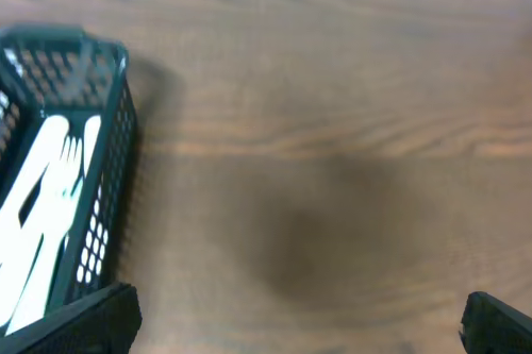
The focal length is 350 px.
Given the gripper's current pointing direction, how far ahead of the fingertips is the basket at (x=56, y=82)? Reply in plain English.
It's 10.0 inches.
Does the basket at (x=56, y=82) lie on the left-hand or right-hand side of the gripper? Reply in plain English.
Left, judging by the image.
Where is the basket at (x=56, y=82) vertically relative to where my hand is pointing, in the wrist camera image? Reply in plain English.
Estimate: 1.2 inches up.
